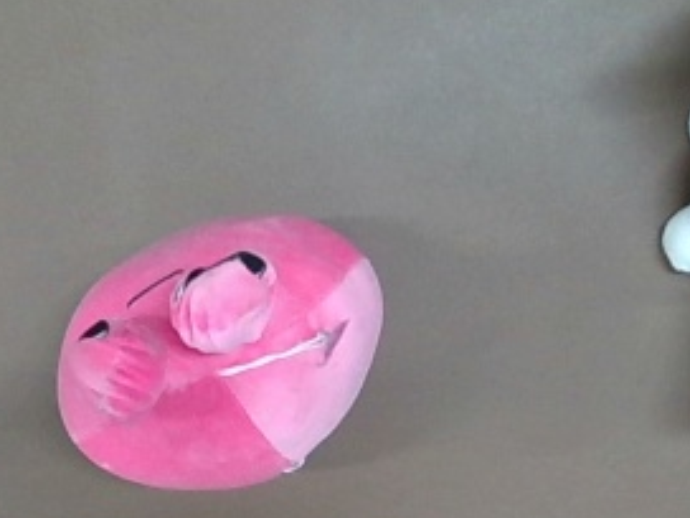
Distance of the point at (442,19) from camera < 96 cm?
yes
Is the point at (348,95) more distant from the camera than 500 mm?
yes
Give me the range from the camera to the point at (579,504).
The camera is 63.2 cm from the point at (579,504).
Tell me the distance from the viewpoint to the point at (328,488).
Looks like 63.3 cm.
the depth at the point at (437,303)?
The point at (437,303) sits about 62.5 cm away.
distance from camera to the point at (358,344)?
It's about 52.1 cm away.
